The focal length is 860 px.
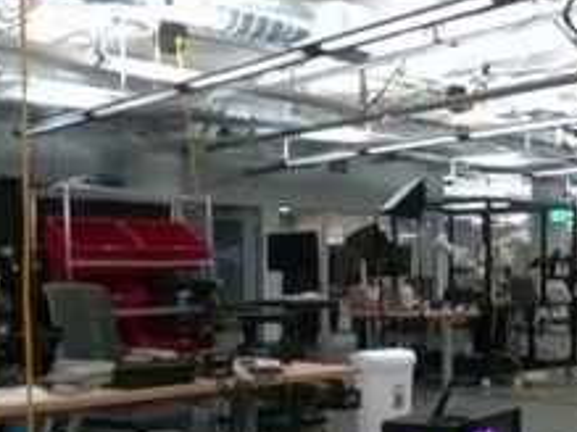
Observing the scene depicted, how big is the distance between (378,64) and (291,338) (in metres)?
2.028

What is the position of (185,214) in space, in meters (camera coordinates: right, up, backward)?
(-0.559, -0.002, -4.693)

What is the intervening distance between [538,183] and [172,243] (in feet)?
6.659

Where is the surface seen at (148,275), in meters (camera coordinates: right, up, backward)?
(-0.661, -0.287, -4.054)

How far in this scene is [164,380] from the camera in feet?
8.408

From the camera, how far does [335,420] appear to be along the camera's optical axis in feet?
15.228

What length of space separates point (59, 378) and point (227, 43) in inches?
103.05

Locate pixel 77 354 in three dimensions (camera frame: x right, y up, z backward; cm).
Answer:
(-67.9, -44.8, -272.6)

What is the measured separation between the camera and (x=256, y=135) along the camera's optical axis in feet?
15.732

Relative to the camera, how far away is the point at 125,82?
4.659 meters

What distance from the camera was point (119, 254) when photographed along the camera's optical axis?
398.8 centimetres

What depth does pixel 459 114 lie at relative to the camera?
4.739 meters

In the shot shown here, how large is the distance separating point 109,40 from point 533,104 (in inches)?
87.96

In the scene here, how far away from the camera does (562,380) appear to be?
445.0 centimetres

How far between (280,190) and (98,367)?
2302 mm

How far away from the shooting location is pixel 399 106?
4.712m

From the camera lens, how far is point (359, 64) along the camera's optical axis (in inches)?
186.87

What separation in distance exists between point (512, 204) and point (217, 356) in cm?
226.3
